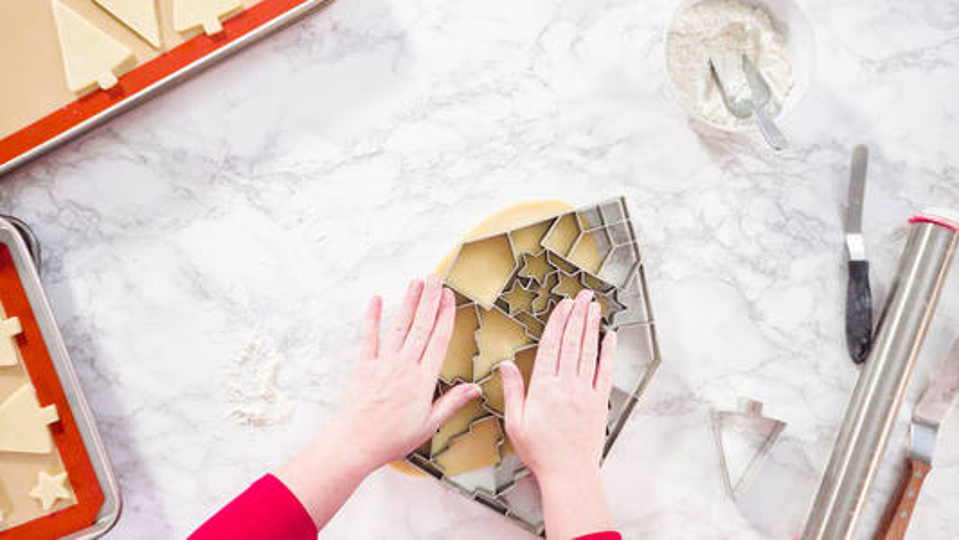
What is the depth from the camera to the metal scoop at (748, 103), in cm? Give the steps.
Edge pixels: (709, 58), (784, 148)
Physical span across the line of sight ≈ 12.2 cm
Span in the image = √((784 − 709)² + (148 − 58)²) = 117 px
Focal length ≈ 650 px
Distance from the camera = focal length × physical span ÷ span in the image = 650 × 12.2 ÷ 117 = 67.8 cm
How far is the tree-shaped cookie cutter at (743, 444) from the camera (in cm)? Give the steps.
Edge pixels: (781, 420), (727, 495)
Physical span across the line of sight ≈ 10.1 cm
Span in the image = √((781 − 727)² + (495 − 420)²) = 92 px
Distance from the camera = focal length × physical span ÷ span in the image = 650 × 10.1 ÷ 92 = 71.4 cm
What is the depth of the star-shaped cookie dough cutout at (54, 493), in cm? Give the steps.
Edge pixels: (28, 493), (73, 494)
Physical span across the line of sight ≈ 4.2 cm
Span in the image = √((73 − 28)² + (494 − 493)²) = 45 px
Distance from the camera = focal length × physical span ÷ span in the image = 650 × 4.2 ÷ 45 = 60.7 cm
